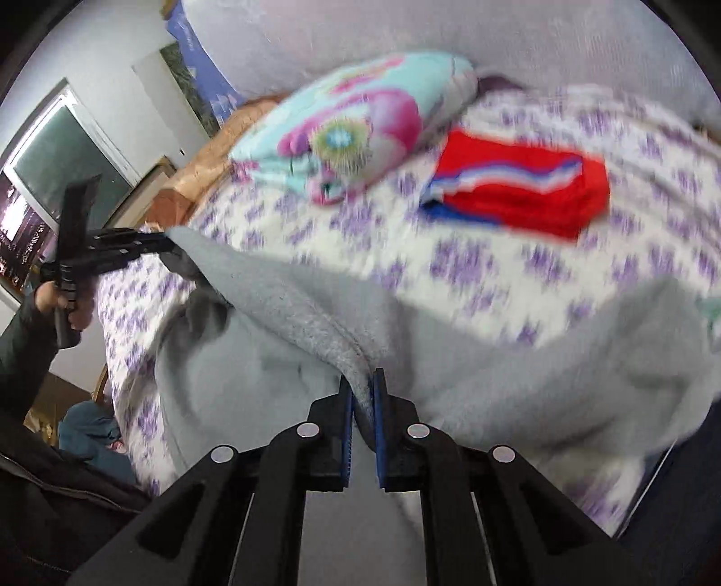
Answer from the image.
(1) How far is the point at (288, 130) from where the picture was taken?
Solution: 366 mm
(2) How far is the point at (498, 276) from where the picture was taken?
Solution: 249 mm
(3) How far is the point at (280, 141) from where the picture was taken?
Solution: 363 mm
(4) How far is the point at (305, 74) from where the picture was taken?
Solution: 591 mm
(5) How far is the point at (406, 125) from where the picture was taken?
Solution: 341 mm
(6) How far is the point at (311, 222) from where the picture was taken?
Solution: 378 mm
